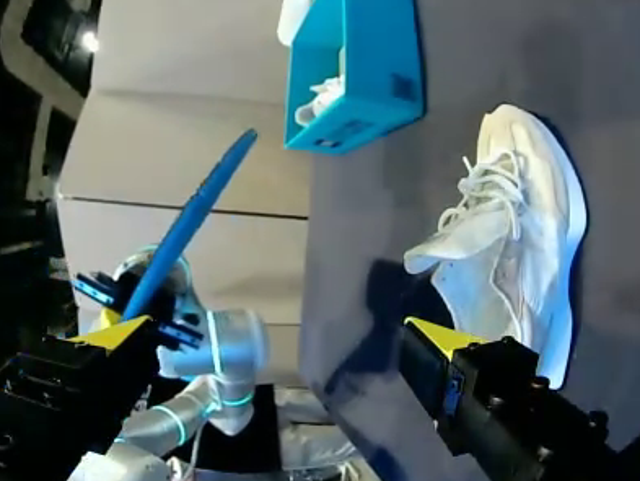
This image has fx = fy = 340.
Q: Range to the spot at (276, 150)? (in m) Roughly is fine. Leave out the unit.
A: 1.90
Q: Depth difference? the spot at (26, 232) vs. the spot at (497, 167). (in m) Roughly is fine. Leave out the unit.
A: 3.48
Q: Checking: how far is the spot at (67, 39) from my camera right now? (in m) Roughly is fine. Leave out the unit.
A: 3.35
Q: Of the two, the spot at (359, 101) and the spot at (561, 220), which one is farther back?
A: spot at (359, 101)
